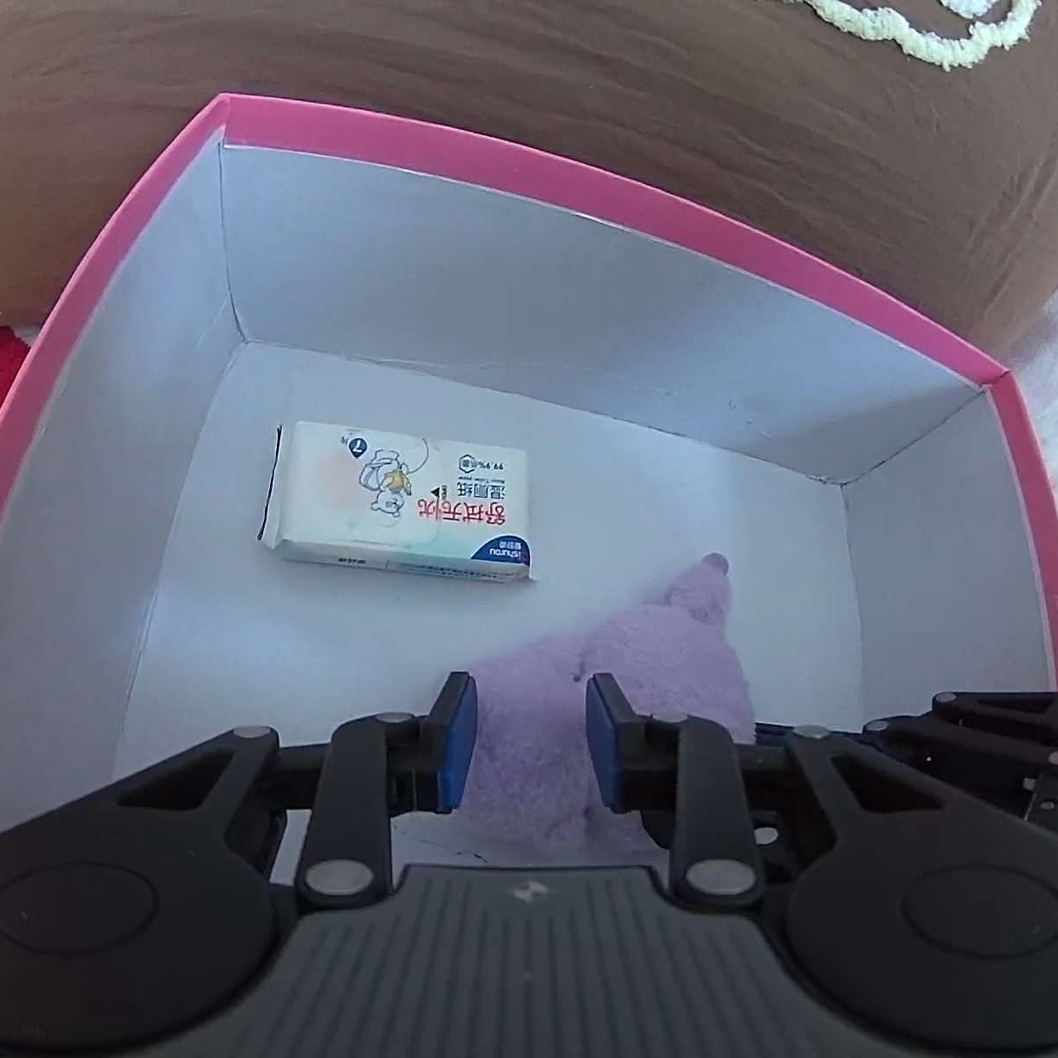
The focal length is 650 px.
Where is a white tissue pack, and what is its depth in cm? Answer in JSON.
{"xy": [353, 497], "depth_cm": 19.1}
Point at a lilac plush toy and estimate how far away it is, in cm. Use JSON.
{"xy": [531, 788], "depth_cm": 16.8}
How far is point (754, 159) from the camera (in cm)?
16.1
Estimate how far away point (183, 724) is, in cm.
16.8
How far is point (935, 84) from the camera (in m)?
0.135
